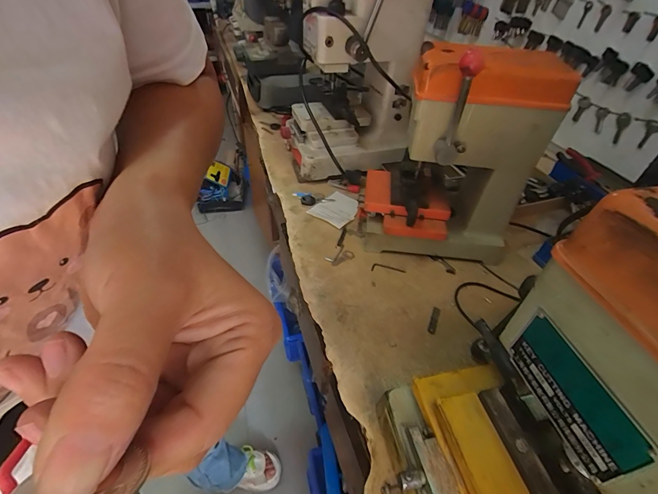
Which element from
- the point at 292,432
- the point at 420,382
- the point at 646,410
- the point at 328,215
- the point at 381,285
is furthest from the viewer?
the point at 292,432

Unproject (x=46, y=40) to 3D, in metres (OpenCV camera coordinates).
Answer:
(-0.116, -0.085, 0.138)

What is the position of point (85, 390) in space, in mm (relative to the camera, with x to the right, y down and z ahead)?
(-57, 34, 79)

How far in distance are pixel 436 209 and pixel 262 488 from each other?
0.905 meters

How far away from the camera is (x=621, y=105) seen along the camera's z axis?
67.8 centimetres

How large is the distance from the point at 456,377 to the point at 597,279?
0.219 meters

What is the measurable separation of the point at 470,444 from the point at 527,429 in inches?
2.00

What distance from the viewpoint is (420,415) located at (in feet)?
1.100

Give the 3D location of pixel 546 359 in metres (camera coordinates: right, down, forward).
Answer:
(0.142, 0.074, 0.219)

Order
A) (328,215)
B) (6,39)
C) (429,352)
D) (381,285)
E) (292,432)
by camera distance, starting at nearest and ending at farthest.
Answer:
(6,39), (429,352), (381,285), (328,215), (292,432)

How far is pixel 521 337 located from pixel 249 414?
1.044 m

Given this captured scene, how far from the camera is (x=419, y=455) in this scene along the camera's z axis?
0.996ft

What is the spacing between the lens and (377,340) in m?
0.458

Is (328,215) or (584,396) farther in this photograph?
(328,215)

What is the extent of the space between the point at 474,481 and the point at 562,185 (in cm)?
65.1

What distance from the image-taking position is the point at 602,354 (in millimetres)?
180

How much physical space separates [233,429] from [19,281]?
105.1 cm

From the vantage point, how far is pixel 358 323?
0.477 metres

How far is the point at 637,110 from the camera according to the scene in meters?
0.658

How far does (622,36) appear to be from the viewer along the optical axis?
707 mm

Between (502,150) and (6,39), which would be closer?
(6,39)

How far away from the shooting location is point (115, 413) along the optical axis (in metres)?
0.080

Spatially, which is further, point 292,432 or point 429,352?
point 292,432
